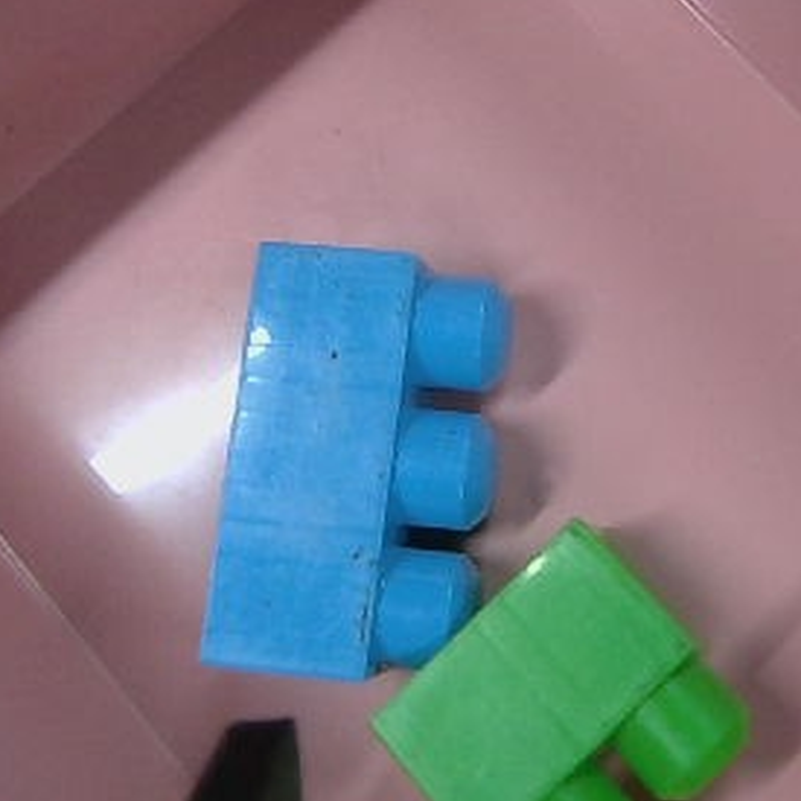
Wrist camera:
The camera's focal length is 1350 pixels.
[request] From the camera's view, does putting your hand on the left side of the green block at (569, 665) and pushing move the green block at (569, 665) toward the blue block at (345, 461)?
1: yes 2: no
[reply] 2: no
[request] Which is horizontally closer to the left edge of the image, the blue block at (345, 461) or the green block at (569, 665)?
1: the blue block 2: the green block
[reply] 1: the blue block
